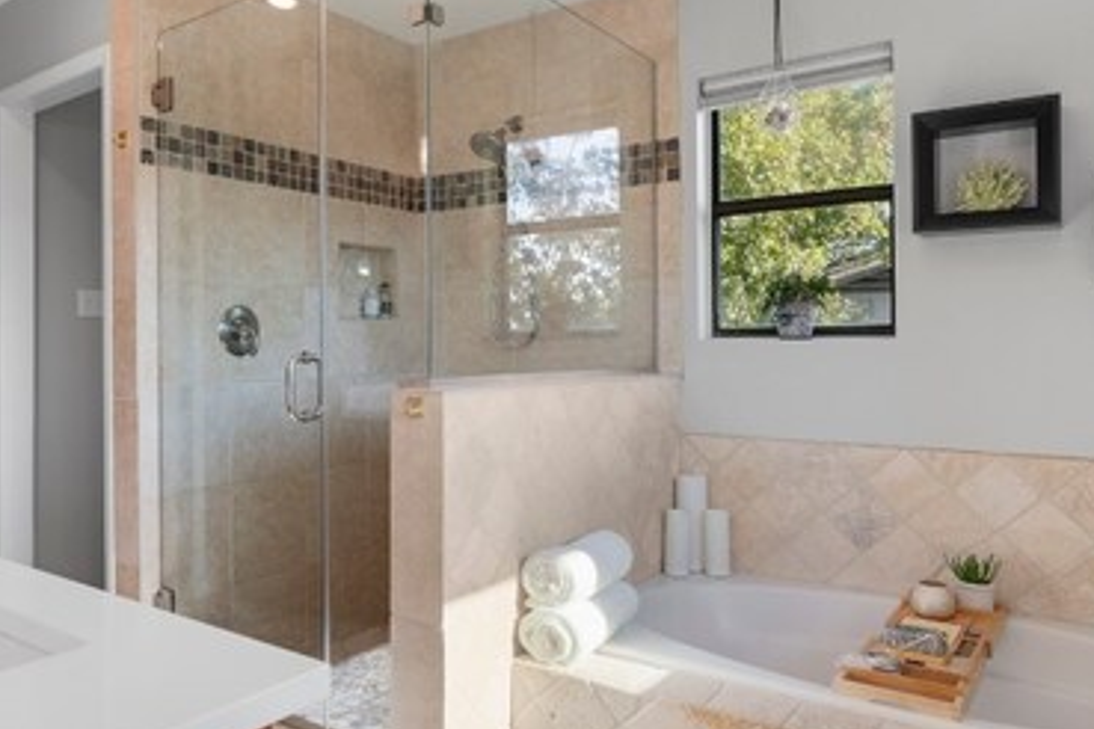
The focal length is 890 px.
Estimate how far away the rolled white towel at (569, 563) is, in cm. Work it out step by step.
Endpoints: (521, 590), (633, 551)
Physical size ≈ 29.7 cm
Size in the image = √((633 - 521)² + (590 - 551)²) = 119 px
Depth = focal length × physical size / size in the image = 890 × 29.7 / 119 = 222.1 cm
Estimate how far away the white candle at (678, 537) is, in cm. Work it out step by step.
Endpoints: (680, 508), (679, 577)
Physical size ≈ 22.3 cm
Size in the image = √((680 - 679)² + (577 - 508)²) = 69 px
Depth = focal length × physical size / size in the image = 890 × 22.3 / 69 = 287.6 cm
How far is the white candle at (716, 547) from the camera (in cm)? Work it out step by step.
Endpoints: (717, 507), (716, 578)
Physical size ≈ 22.4 cm
Size in the image = √((717 - 716)² + (578 - 507)²) = 71 px
Depth = focal length × physical size / size in the image = 890 × 22.4 / 71 = 280.8 cm
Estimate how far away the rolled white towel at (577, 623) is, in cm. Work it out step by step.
Endpoints: (517, 644), (638, 609)
Physical size ≈ 31.0 cm
Size in the image = √((638 - 517)² + (644 - 609)²) = 126 px
Depth = focal length × physical size / size in the image = 890 × 31.0 / 126 = 219.0 cm
